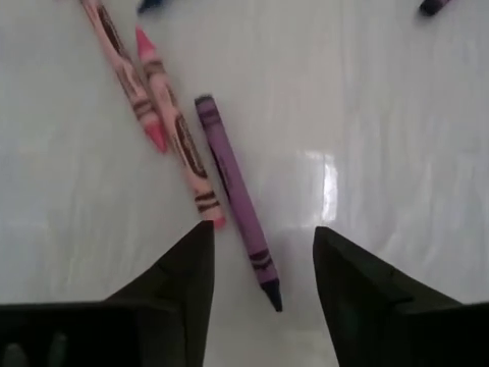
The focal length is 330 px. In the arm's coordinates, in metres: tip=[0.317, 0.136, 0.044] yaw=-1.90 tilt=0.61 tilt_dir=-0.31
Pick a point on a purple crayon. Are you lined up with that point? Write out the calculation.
Purple crayon: pixel (248, 223)
Spot straight below the gripper: (262, 244)
Gap right in the image ≈ -0.006 m
Gap up in the image ≈ 0.008 m
Image right, in the arm's axes = (cos(yaw), sin(yaw)) = (cos(-1.90), sin(-1.90)) = (-0.323, -0.946)
Image up, in the arm's axes = (-sin(yaw), cos(yaw)) = (0.946, -0.323)
Move = gap right · image right + gap up · image up = -0.006 · (-0.323, -0.946) + 0.008 · (0.946, -0.323) = (0.010, 0.003) m
Target = tip + move = (0.317, 0.136) + (0.010, 0.003) = (0.327, 0.139) m
Length of the move = √(0.010² + 0.003²) = 0.010 m
Lined up (within 0.02 m)? 0.010 < 0.02, so yes
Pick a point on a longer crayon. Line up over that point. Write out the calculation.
Longer crayon: pixel (207, 203)
Spot straight below the gripper: (262, 244)
Gap right in the image ≈ -0.021 m
Gap up in the image ≈ 0.015 m
Image right, in the arm's axes = (cos(yaw), sin(yaw)) = (cos(-1.90), sin(-1.90)) = (-0.323, -0.946)
Image up, in the arm's axes = (-sin(yaw), cos(yaw)) = (0.946, -0.323)
Move = gap right · image right + gap up · image up = -0.021 · (-0.323, -0.946) + 0.015 · (0.946, -0.323) = (0.021, 0.015) m
Target = tip + move = (0.317, 0.136) + (0.021, 0.015) = (0.338, 0.151) m
Length of the move = √(0.021² + 0.015²) = 0.026 m
Lined up before the move (within 0.02 m)? 0.026 ≥ 0.02, so no
